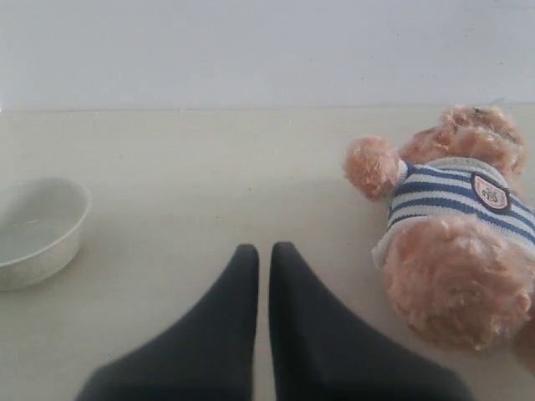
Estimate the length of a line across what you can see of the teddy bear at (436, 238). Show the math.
Actual size ≈ 12.5 cm
Edge pixels: (373, 259), (529, 208)
Size in the image = √((529 - 373)² + (259 - 208)²) = 164 px
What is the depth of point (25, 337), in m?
0.319
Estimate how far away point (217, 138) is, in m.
0.605
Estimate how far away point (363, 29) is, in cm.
62.6
